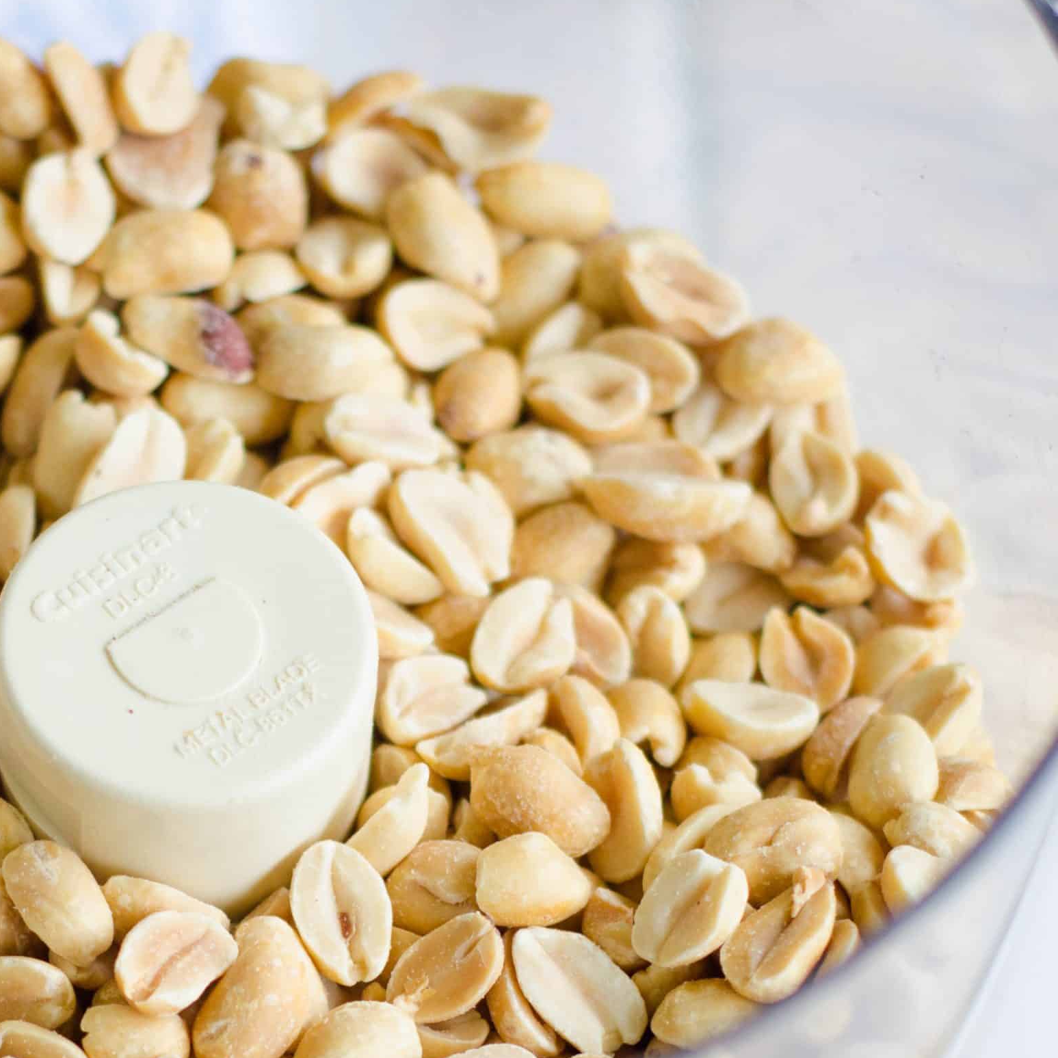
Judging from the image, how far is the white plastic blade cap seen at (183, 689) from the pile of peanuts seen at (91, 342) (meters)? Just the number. 0.063
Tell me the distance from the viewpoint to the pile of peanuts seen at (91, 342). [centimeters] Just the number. 44.4
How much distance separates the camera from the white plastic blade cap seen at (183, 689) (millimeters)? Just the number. 401
